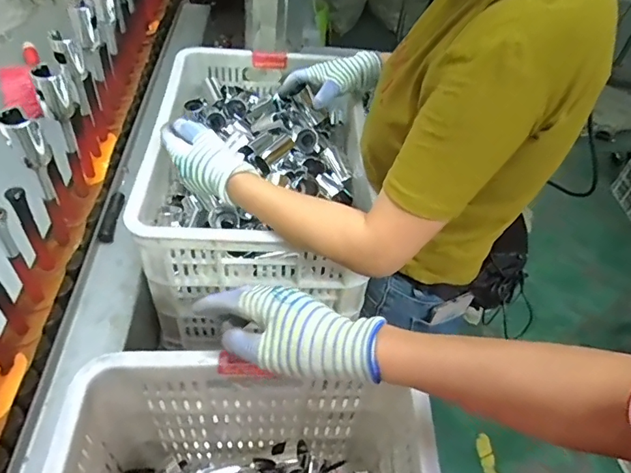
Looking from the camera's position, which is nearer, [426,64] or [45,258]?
[426,64]

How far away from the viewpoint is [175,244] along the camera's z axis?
648 mm

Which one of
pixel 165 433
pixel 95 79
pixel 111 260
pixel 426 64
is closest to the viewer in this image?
pixel 426 64

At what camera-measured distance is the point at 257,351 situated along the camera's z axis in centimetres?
44.5

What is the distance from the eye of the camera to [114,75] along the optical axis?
960mm

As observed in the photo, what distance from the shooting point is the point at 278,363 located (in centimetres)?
43.7

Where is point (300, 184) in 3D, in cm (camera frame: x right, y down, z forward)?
(-2.6, -9.0, 83.1)

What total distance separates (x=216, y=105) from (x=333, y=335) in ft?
2.15

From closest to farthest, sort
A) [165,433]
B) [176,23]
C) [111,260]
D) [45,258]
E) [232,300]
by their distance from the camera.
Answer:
[232,300] < [165,433] < [45,258] < [111,260] < [176,23]

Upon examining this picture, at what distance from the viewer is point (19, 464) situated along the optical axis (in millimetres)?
549

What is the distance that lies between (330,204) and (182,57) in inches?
21.00

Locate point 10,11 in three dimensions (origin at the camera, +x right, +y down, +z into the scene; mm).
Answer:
(-761, -561, 1209)

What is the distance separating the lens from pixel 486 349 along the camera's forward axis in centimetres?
40.0

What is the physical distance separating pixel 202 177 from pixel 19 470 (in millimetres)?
398

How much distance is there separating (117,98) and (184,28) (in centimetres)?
41.1

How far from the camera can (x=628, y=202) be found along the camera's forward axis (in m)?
2.41

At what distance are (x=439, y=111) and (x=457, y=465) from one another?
1.25m

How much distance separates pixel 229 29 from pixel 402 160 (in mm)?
1615

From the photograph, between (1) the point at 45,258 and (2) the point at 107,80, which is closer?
(1) the point at 45,258

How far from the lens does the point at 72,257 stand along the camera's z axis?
733mm

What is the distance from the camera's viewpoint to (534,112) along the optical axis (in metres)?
0.48

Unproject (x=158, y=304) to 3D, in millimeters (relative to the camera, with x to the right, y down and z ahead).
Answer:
(-243, 106, 753)

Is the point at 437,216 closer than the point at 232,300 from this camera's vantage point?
No
